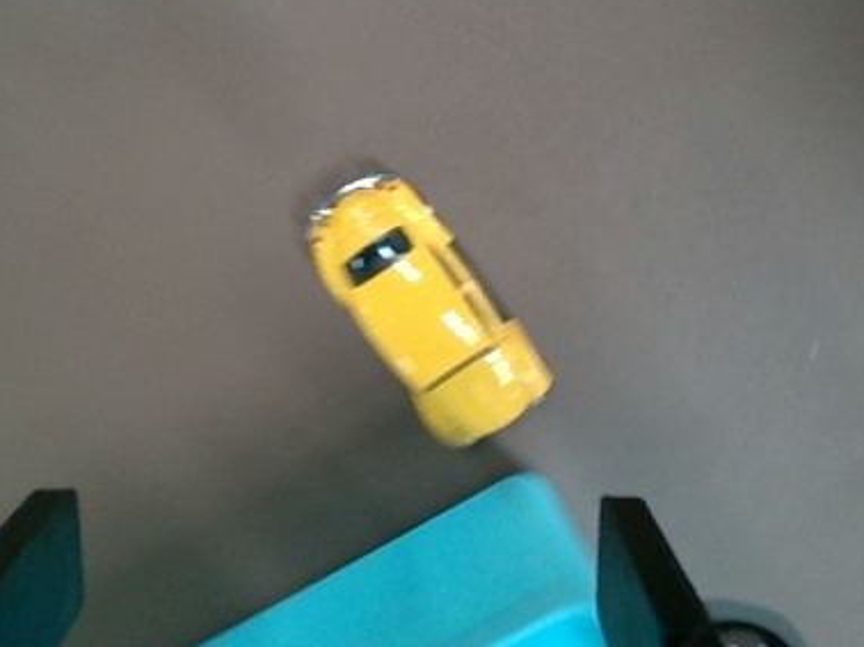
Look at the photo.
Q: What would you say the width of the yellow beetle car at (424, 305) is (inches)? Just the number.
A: 1.9
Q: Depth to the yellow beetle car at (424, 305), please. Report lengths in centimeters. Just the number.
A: 30.8
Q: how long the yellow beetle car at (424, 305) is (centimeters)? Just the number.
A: 10.5
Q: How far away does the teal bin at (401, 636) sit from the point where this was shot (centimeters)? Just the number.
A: 28.1
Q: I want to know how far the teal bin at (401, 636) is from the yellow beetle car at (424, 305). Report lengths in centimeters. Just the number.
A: 10.7
